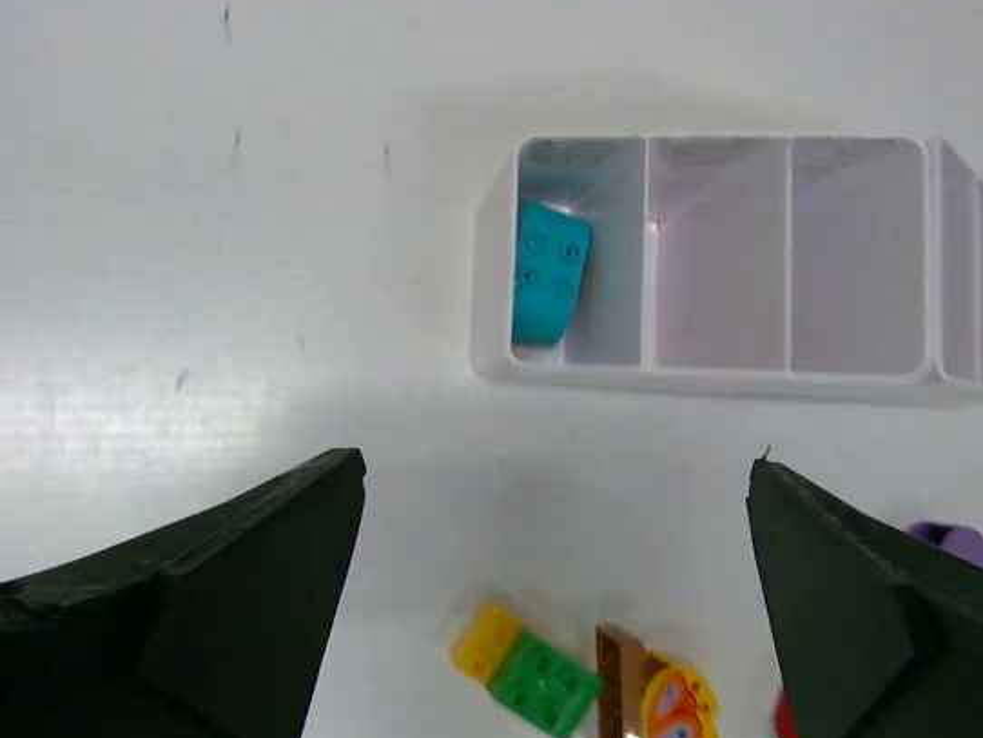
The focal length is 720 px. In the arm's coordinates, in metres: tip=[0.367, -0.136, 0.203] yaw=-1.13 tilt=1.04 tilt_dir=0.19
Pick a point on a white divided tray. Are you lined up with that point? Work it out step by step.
White divided tray: pixel (827, 267)
Spot straight below the gripper: (407, 471)
Error right in the image ≈ 0.170 m
Error up in the image ≈ 0.092 m
Image right, in the arm's axes = (cos(yaw), sin(yaw)) = (cos(-1.13), sin(-1.13)) = (0.427, -0.904)
Image up, in the arm's axes = (-sin(yaw), cos(yaw)) = (0.904, 0.427)
Move = error right · image right + error up · image up = 0.170 · (0.427, -0.904) + 0.092 · (0.904, 0.427) = (0.156, -0.114) m
Goal = tip + move = (0.367, -0.136) + (0.156, -0.114) = (0.523, -0.250) m
Length of the move = √(0.156² + (-0.114)²) = 0.193 m
Lined up (within 0.02 m)? 0.193 ≥ 0.02, so no
